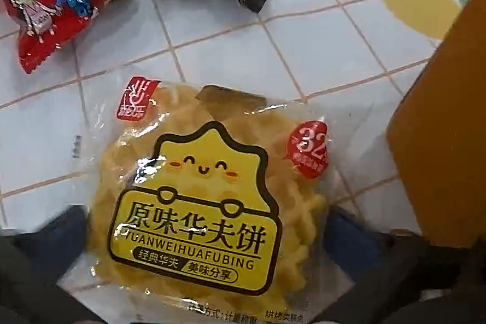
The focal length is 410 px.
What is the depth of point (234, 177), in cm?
12.4
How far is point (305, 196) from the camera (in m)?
0.123
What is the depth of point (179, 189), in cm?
12.4
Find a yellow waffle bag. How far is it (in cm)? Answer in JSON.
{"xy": [207, 208], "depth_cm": 12.0}
